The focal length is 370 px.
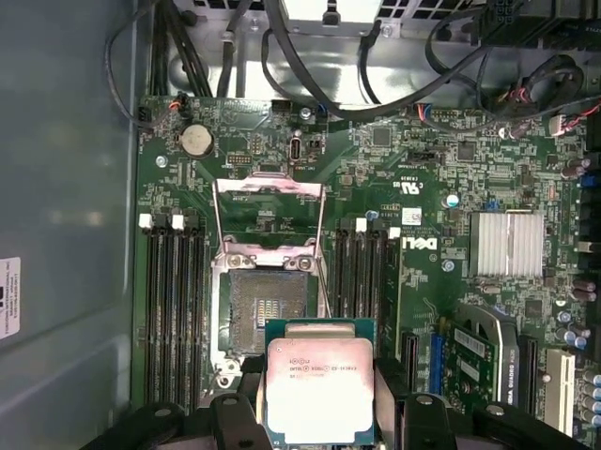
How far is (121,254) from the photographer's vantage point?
236mm

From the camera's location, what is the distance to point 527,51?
24.2cm

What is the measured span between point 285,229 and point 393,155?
8.9 cm

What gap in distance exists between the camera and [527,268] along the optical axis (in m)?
0.244

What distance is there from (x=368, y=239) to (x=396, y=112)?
0.089 m

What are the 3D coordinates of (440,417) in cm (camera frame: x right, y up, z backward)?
(3.6, -4.9, -9.5)

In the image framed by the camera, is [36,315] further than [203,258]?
No

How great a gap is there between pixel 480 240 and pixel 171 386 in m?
0.228

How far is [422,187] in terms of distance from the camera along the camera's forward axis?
9.95 inches

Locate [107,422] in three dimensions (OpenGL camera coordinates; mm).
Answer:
(-121, -122, -231)

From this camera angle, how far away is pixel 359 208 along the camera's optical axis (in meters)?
0.252

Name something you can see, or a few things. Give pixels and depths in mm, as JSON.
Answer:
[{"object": "load plate", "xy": [297, 187], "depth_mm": 203}, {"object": "socket", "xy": [269, 301], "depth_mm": 248}, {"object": "finned heatsink", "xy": [507, 244], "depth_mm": 243}, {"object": "cpu", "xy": [322, 389], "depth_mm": 145}]

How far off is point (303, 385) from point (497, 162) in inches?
7.99

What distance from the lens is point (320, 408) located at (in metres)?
0.145

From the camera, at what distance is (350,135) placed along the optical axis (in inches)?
9.90

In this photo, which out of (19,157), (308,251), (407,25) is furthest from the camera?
(407,25)

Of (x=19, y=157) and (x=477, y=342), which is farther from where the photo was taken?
(x=477, y=342)

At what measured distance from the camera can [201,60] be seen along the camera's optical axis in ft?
0.868
